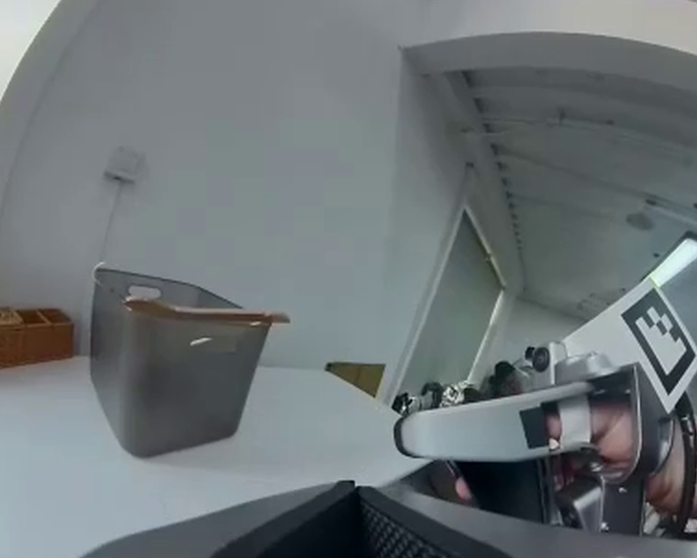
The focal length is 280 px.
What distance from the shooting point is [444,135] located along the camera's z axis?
1.879m

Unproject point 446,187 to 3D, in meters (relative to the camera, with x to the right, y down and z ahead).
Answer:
(0.721, -0.706, 2.070)

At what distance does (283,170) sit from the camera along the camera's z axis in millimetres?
1058

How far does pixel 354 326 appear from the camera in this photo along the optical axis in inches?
62.65

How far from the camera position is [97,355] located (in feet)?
1.374

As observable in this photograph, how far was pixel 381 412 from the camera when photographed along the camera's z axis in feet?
2.840

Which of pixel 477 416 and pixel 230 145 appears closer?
pixel 477 416

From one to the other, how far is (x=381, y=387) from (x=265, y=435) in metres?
1.637

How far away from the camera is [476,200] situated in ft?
8.861

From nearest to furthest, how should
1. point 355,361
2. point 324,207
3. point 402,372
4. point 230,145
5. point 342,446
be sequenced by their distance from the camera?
point 342,446 → point 230,145 → point 324,207 → point 355,361 → point 402,372

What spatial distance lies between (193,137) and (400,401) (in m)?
2.807

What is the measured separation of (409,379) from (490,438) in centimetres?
296.8

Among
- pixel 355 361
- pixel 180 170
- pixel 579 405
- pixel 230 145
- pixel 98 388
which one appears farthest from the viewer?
pixel 355 361

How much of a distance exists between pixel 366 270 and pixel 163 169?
1.086 m

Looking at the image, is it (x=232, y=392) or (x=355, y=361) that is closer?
(x=232, y=392)

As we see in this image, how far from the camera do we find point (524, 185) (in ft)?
8.403

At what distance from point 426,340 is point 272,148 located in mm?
2453

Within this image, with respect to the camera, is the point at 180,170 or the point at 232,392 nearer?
the point at 232,392

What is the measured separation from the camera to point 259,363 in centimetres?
114.3

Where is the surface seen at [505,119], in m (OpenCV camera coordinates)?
(1.130, -1.240, 1.879)

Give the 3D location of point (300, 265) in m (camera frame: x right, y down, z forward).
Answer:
(-0.206, -0.063, 1.216)

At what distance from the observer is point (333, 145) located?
1205 mm

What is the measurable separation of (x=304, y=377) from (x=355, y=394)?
20.5cm
